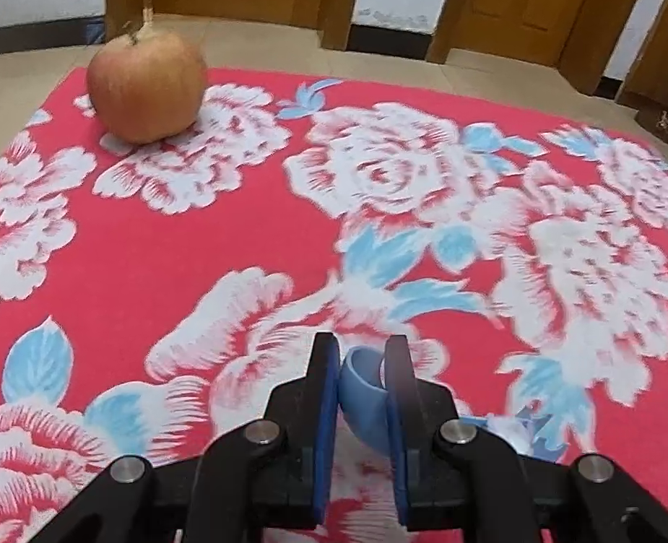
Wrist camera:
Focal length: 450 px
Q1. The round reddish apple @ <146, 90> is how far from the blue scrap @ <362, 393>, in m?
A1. 0.185 m

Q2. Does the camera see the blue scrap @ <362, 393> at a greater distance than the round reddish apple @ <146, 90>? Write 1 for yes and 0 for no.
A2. 0

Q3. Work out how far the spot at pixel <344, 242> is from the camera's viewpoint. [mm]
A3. 210 mm

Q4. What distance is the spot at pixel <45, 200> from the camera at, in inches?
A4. 7.7 in

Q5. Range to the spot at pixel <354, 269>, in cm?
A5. 20.0 cm

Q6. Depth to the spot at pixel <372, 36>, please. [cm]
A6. 159.9 cm

